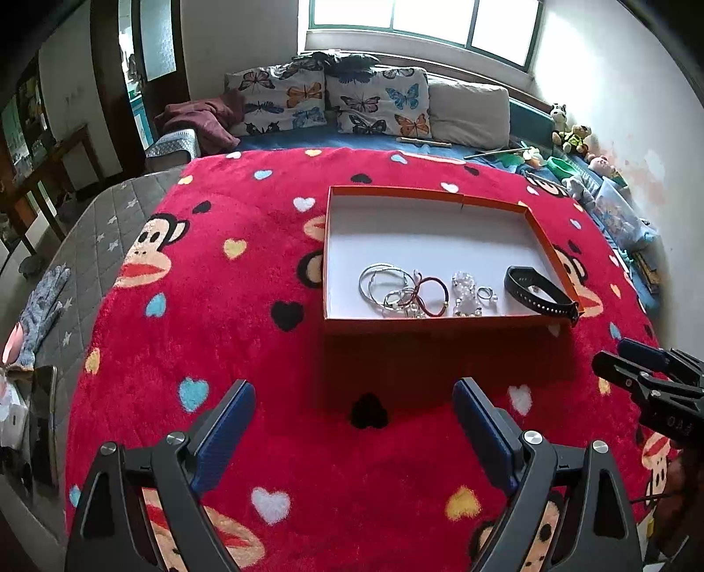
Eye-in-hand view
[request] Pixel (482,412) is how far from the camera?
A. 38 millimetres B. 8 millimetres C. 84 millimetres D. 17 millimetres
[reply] C
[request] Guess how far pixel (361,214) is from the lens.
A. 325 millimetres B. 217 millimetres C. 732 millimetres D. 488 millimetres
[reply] A
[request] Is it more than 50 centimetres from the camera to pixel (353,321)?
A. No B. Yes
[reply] A
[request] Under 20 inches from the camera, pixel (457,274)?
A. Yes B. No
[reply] A
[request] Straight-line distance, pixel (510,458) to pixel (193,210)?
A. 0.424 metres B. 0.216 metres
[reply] A
